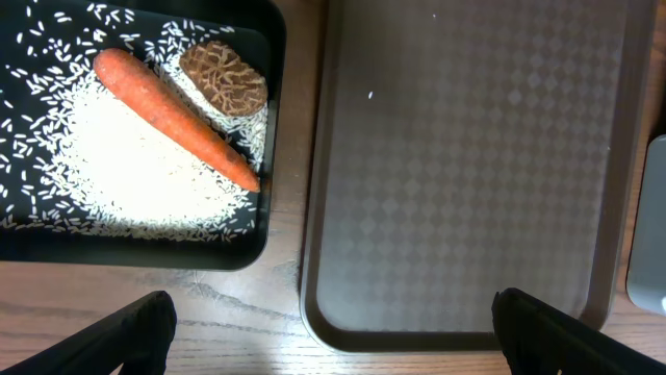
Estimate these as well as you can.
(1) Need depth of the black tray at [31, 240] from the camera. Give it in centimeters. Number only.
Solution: 23.7
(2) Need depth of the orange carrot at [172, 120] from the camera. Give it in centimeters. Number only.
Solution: 23.0
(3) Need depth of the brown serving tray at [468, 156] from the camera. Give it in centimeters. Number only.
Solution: 29.8
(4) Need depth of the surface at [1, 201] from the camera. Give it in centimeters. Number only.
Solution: 23.4
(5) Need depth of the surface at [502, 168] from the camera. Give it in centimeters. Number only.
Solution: 30.4
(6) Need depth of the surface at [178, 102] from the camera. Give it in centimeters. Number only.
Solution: 23.3
